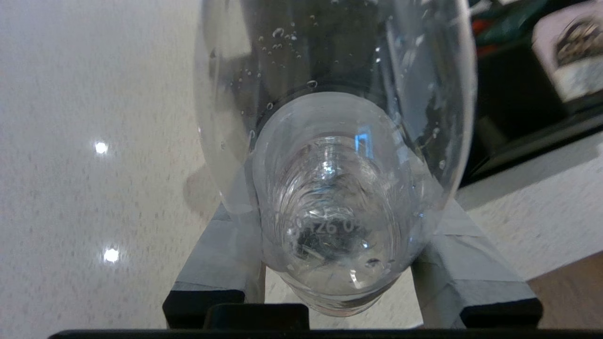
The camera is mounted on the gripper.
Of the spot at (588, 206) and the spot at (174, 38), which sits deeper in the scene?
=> I think the spot at (174, 38).
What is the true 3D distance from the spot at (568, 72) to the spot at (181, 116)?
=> Somewhere around 40.2cm.
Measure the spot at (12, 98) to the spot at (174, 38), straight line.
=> I'd say 21.0cm.
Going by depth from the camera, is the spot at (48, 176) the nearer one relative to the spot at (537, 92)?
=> no
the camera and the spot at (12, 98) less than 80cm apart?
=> yes
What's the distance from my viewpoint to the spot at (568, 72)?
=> Roughly 28.3cm from the viewpoint.
